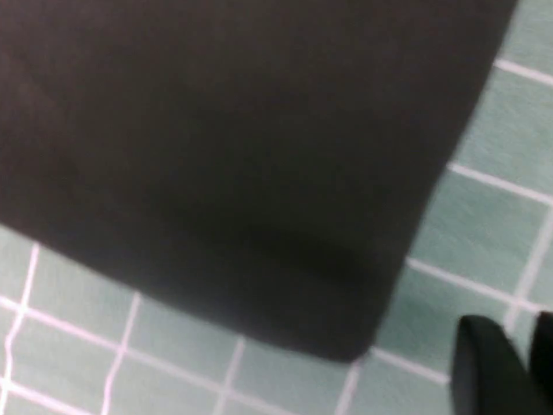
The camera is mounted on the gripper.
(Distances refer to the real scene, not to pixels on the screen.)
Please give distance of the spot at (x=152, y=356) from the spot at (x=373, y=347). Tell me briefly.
Around 9.2 cm.

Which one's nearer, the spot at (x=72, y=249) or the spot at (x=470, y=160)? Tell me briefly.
The spot at (x=470, y=160) is closer.

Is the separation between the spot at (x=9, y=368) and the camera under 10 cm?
No

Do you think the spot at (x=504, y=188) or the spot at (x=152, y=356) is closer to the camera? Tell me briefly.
That's the spot at (x=504, y=188).

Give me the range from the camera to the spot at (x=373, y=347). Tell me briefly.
Roughly 20.4 cm.

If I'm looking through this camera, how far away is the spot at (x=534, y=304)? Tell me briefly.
Roughly 18.9 cm.

